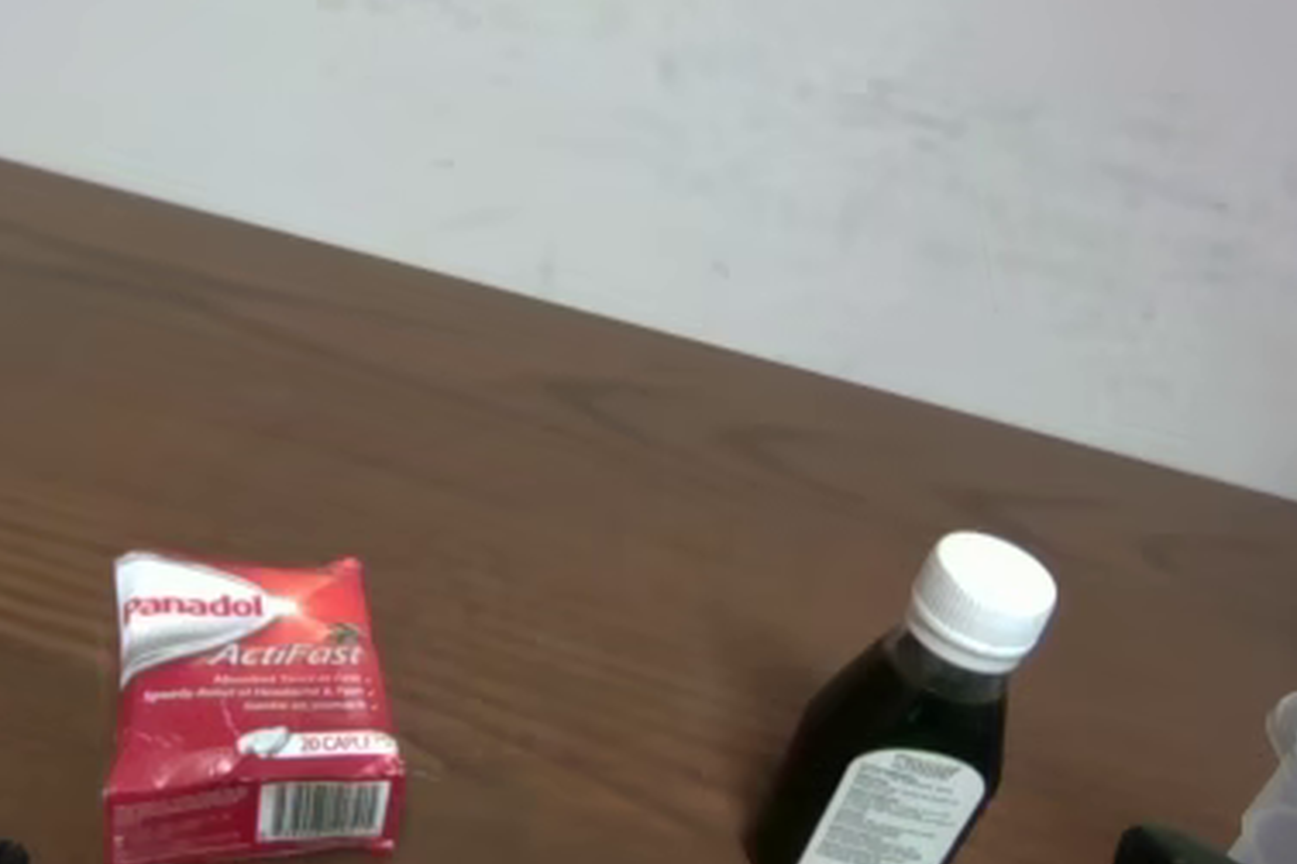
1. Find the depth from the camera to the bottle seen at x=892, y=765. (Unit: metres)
0.276 m.
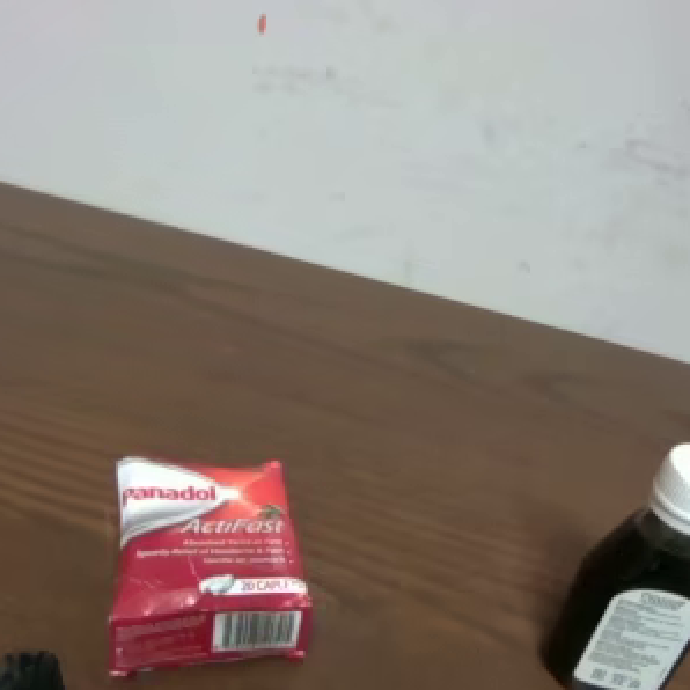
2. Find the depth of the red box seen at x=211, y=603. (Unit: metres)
0.265 m.
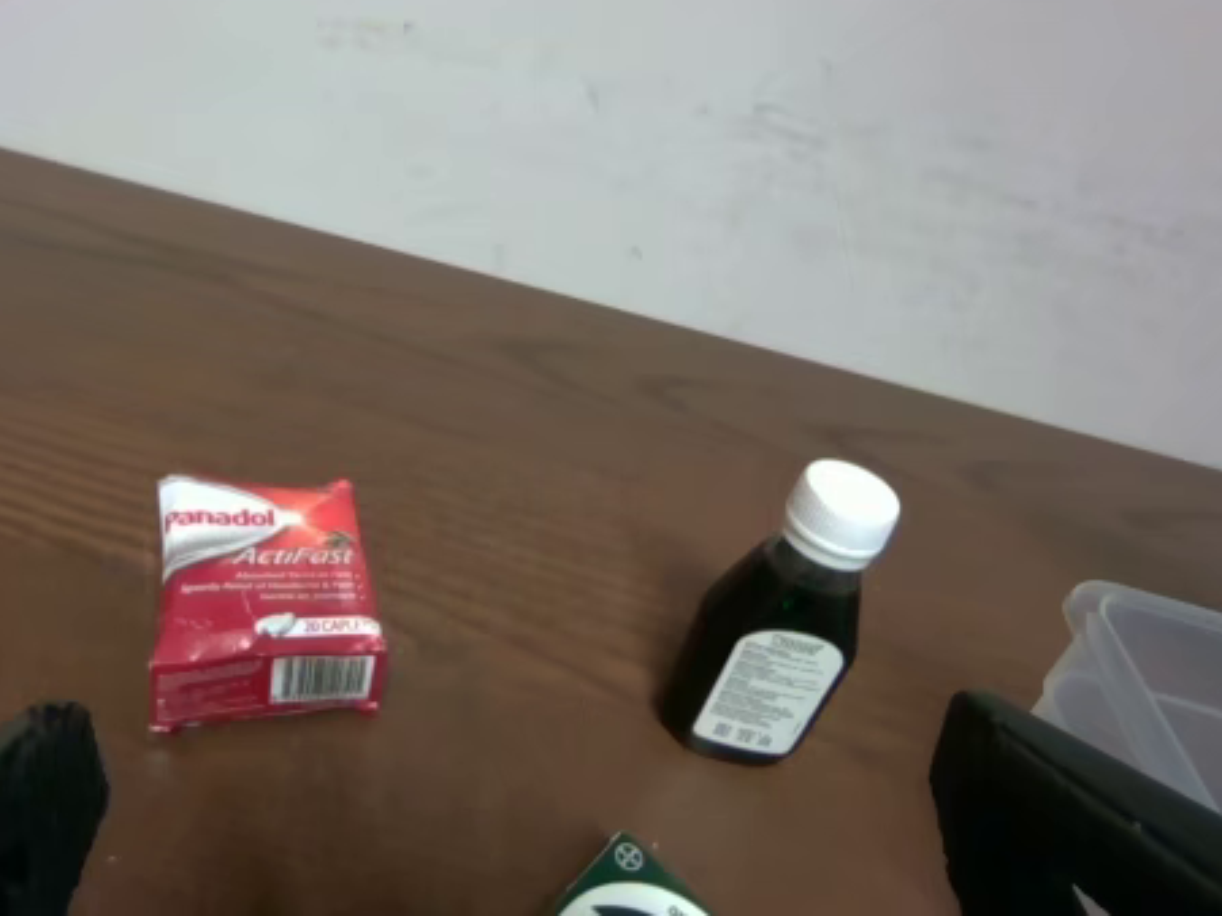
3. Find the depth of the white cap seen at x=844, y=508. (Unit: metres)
0.255 m.
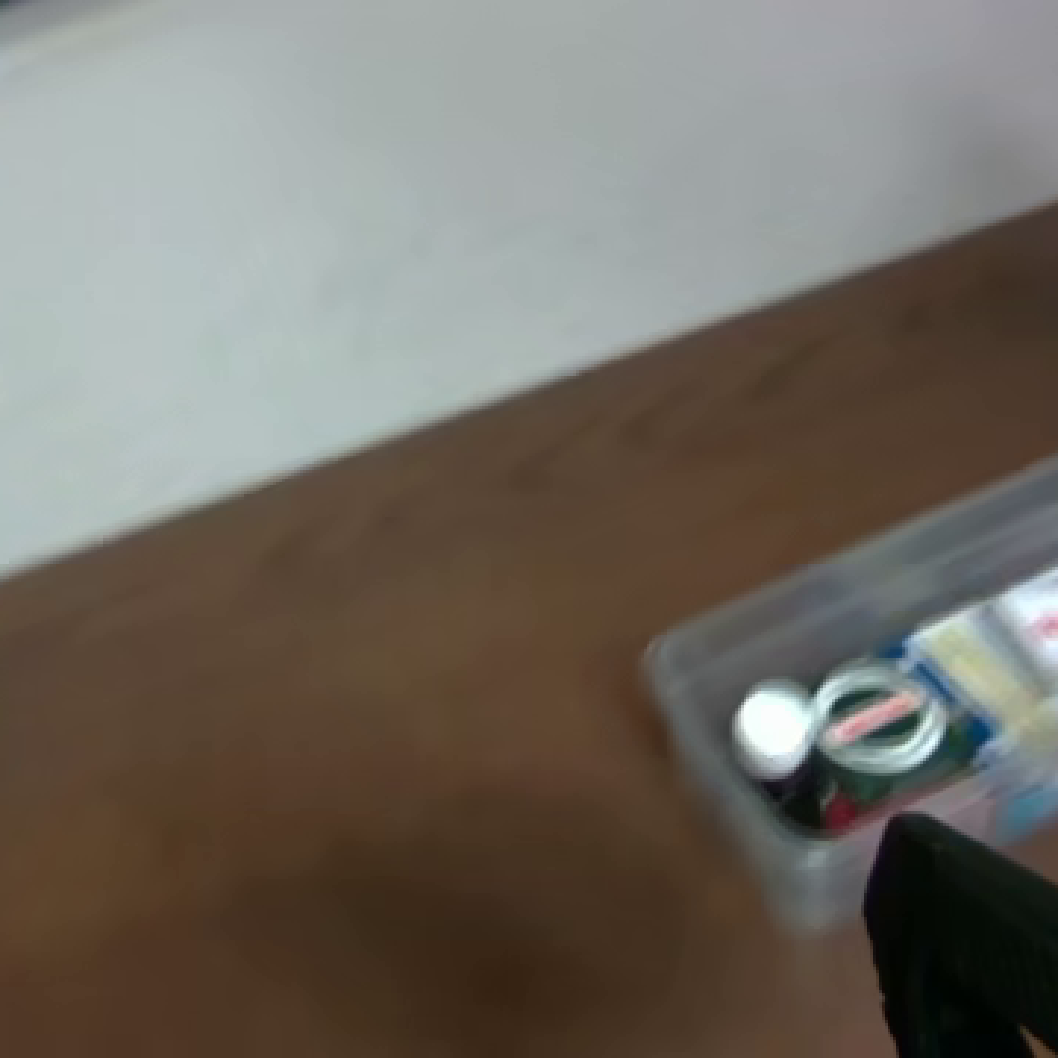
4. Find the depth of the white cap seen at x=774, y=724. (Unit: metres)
0.403 m.
